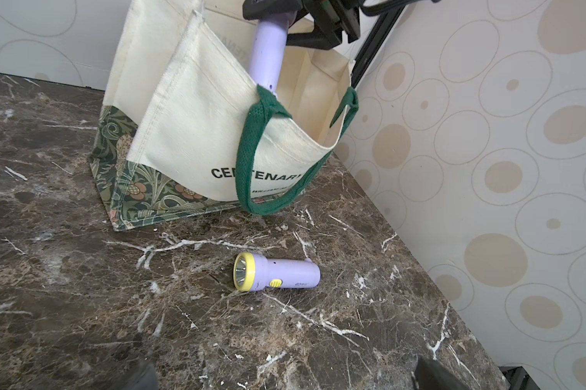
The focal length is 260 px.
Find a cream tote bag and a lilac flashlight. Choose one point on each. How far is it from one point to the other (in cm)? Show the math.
Cream tote bag: pixel (202, 146), depth ~ 25.3 cm
Lilac flashlight: pixel (259, 272), depth ~ 31.3 cm
Difference in the image plane ~ 13.5 cm
Depth difference = 31.3 - 25.3 = 6.0 cm
Straight-line distance = sqrt(difference in the image plane**2 + depth difference**2) = sqrt(13.5**2 + 6.0**2) = 14.8 cm
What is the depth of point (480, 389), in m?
0.430
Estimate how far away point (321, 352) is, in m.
0.337
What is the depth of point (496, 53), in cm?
49.4
